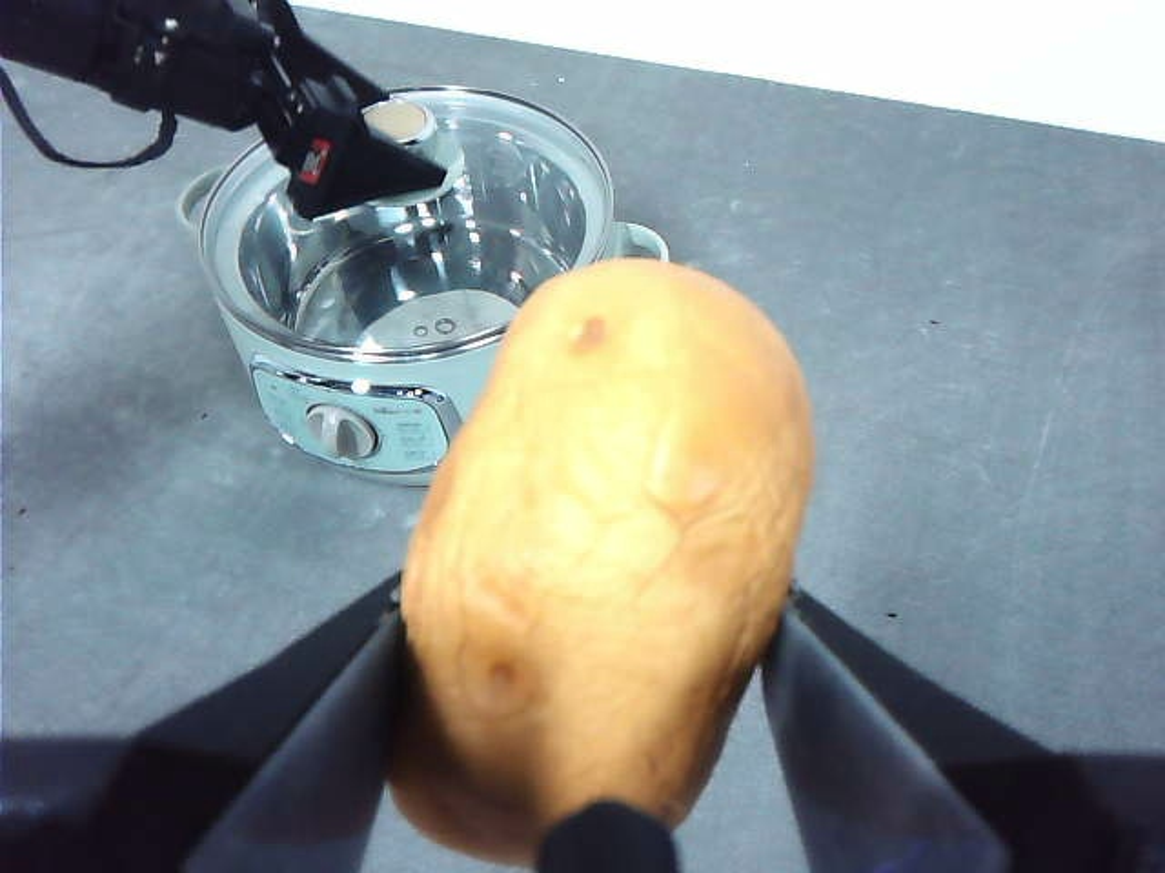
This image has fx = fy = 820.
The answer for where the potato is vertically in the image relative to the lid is down.
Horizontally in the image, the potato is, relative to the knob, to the right.
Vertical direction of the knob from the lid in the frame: down
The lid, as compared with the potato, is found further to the left in the image.
